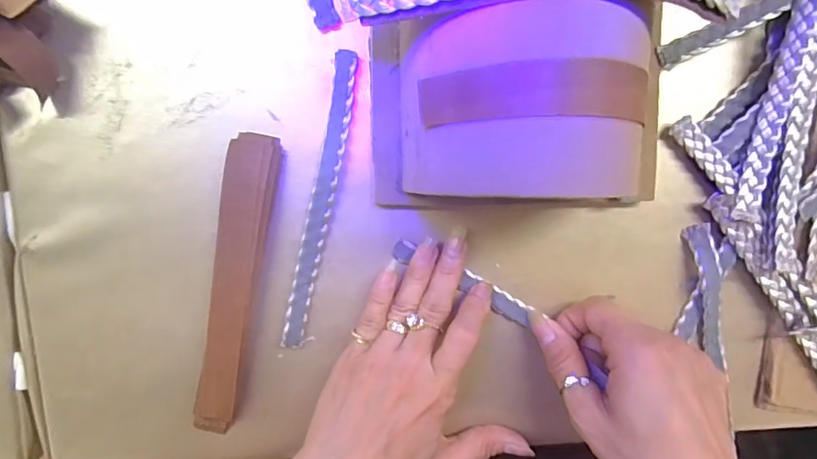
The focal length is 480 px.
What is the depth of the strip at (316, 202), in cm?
28.0
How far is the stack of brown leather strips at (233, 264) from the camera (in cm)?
28.2
